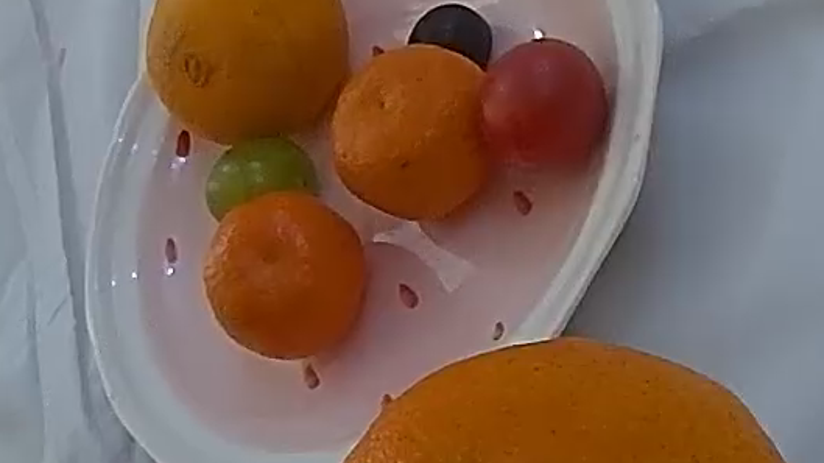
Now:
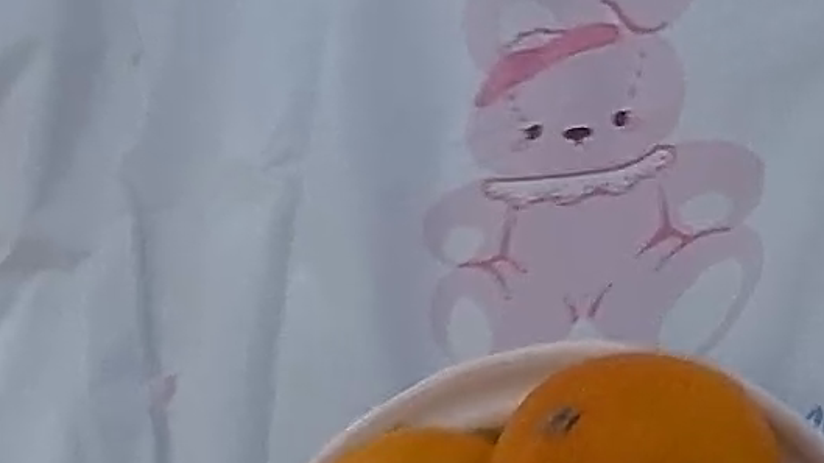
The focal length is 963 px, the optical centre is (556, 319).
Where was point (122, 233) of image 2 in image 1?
out of view
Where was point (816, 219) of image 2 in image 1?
out of view
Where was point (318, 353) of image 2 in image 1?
out of view
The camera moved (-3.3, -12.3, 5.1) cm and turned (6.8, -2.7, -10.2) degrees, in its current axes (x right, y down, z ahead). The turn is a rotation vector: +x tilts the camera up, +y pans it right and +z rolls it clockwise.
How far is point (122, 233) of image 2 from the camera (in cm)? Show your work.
In image 1: out of view, so can't triangulate
Estimated depth ≈ 36.3 cm
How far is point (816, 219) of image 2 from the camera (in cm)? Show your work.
In image 1: out of view, so can't triangulate
Estimated depth ≈ 24.4 cm
